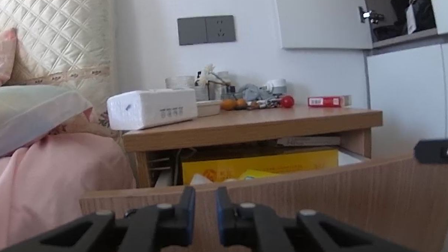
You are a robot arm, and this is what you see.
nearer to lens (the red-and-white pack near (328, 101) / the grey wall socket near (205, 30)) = red-and-white pack
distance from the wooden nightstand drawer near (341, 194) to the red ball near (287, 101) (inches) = 16.9
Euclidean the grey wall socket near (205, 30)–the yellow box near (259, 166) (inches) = 20.8
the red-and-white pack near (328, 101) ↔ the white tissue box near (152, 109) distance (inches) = 14.2
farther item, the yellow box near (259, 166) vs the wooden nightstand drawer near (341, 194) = yellow box
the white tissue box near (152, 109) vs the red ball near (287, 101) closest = white tissue box
